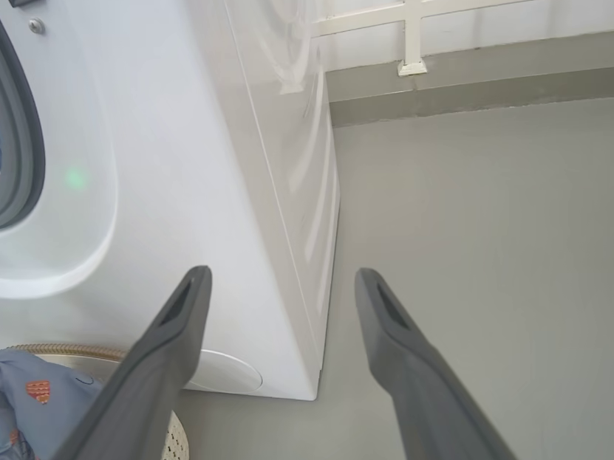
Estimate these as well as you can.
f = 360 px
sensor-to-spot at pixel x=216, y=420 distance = 41 centimetres.
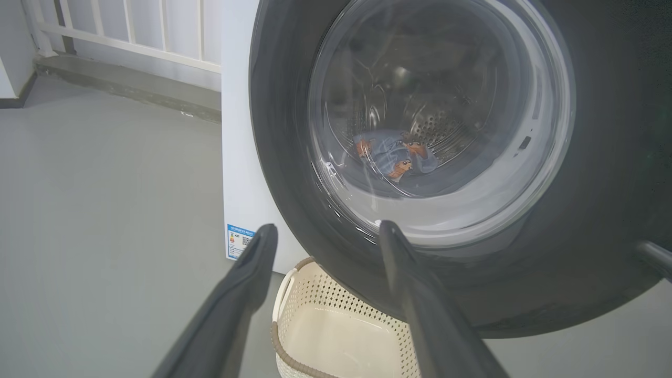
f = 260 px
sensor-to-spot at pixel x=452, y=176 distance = 43 centimetres.
